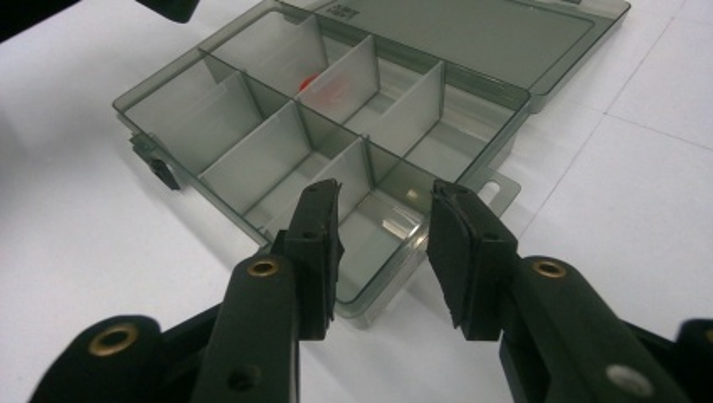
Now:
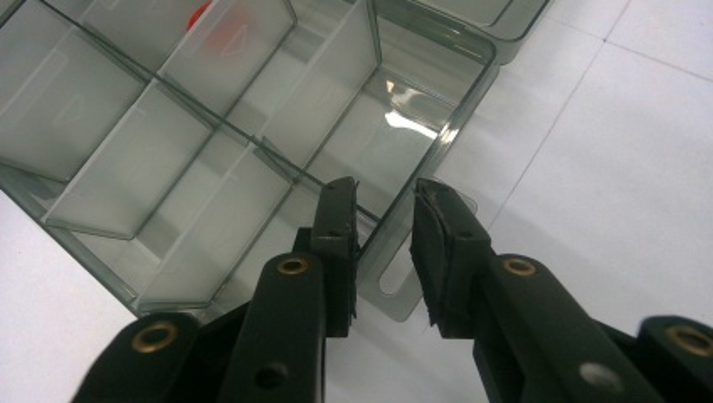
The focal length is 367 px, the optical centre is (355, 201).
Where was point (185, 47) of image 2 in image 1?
[314, 85]
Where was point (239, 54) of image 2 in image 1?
[340, 102]
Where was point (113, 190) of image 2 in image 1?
[242, 173]
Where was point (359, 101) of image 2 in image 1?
[424, 140]
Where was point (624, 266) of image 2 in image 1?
[638, 261]
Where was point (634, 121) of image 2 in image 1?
[634, 163]
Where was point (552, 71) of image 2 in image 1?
[568, 129]
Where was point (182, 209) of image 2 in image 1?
[279, 203]
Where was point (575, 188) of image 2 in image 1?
[593, 205]
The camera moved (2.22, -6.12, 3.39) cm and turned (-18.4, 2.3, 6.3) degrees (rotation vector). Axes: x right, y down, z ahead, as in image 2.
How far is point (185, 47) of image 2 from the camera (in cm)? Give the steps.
Same point in image 1: (314, 85)
Lens distortion: small
Corrected for the turn = (314, 85) rotated by (18.4, -2.3, -6.3) degrees = (268, -59)
Disparity in y = -59 - 47 = -106 px
Pixels from centre = -59 - 201 = -260 px
Depth = (focal length × move down - pixels from centre × move ahead) / disparity = (367 × (-6.12) - (-260) × 3.39) / (-106) = (-2246.04 - (-881.4)) / (-106) = -1364.64 / (-106) = 12.9 cm
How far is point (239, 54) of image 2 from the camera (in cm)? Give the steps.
Same point in image 1: (340, 102)
Lens distortion: small
Corrected for the turn = (340, 102) rotated by (18.4, -2.3, -6.3) degrees = (302, -39)
Disparity in y = -39 - 54 = -93 px
Pixels from centre = -39 - 201 = -240 px
Depth = (focal length × move down - pixels from centre × move ahead) / disparity = (367 × (-6.12) - (-240) × 3.39) / (-93) = (-2246.04 - (-813.6)) / (-93) = -1432.44 / (-93) = 15.4 cm
